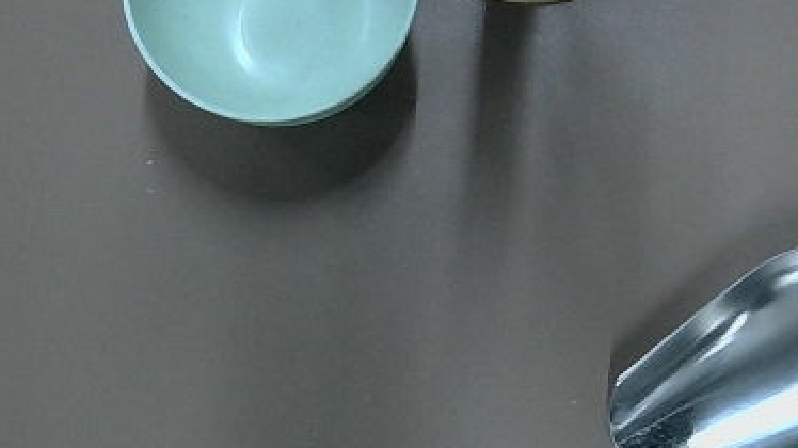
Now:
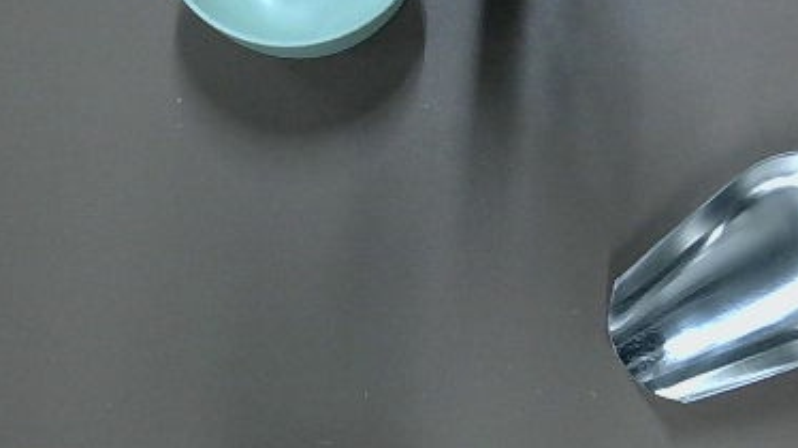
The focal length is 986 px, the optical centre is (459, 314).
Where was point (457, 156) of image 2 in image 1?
[450, 229]
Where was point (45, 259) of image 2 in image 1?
[6, 335]
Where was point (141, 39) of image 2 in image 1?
[108, 93]
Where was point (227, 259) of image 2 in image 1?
[201, 338]
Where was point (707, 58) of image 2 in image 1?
[723, 124]
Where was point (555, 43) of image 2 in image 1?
[558, 105]
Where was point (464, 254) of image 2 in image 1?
[456, 338]
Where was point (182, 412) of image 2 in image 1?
out of view
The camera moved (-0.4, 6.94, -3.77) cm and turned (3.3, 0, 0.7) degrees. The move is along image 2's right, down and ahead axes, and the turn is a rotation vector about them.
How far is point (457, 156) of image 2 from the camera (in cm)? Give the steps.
Same point in image 1: (450, 229)
Lens distortion: small
Without the rotation = (450, 229) rotated by (-3.3, 0, -0.7) degrees = (449, 286)
Shift in y = 286 - 156 = 130 px
Pixels from centre = 286 - 314 = -28 px
Depth = (focal length * move down - pixels from centre * move ahead) / shift = (986 * 6.94 - (-28) * (-3.77)) / 130 = (6842.84 - 105.56) / 130 = 6737.28 / 130 = 51.8 cm
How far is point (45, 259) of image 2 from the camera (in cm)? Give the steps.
Same point in image 1: (6, 335)
Lens distortion: small
Without the rotation = (6, 335) rotated by (-3.3, 0, -0.7) degrees = (5, 398)
Shift in y = 398 - 259 = 139 px
Pixels from centre = 398 - 314 = 84 px
Depth = (focal length * move down - pixels from centre * move ahead) / shift = (986 * 6.94 - 84 * (-3.77)) / 139 = (6842.84 - (-316.68)) / 139 = 7159.52 / 139 = 51.5 cm
